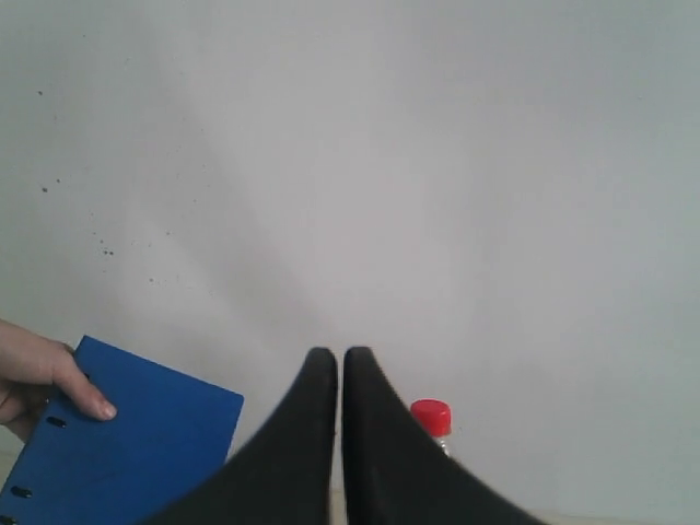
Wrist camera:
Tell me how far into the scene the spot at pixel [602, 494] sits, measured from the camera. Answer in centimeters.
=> 63.7 centimeters
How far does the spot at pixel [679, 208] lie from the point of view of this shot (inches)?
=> 22.5 inches
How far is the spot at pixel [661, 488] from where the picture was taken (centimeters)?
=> 62.1 centimeters
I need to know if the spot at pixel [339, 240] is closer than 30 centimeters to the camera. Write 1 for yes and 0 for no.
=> 0
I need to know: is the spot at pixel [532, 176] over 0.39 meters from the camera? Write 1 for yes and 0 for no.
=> 1
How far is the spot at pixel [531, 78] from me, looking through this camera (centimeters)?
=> 58.1 centimeters
